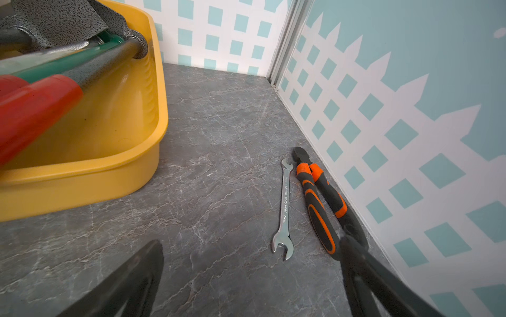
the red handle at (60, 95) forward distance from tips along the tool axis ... 8 cm
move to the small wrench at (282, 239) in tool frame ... 4 cm to the right, 8 cm down, 7 cm forward
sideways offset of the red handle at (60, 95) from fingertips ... 15 cm to the left
